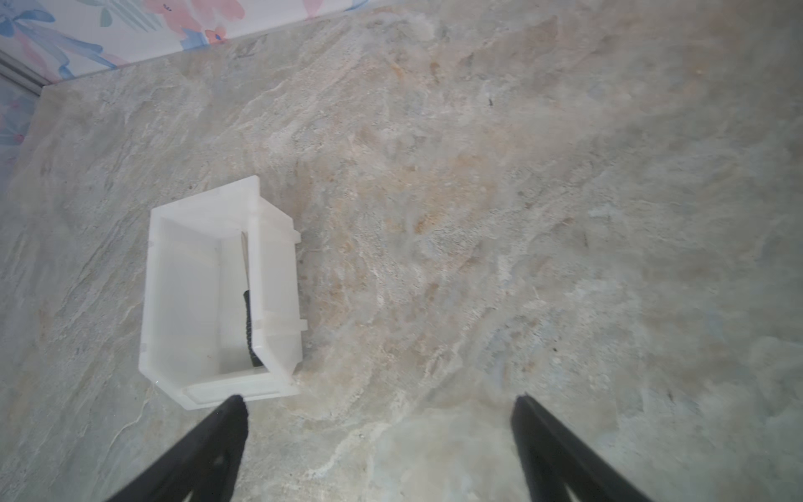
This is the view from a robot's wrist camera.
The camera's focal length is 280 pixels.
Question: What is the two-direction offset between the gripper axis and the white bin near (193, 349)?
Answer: 19.8 centimeters to the left / 11.9 centimeters down

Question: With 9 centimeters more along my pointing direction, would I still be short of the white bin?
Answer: yep

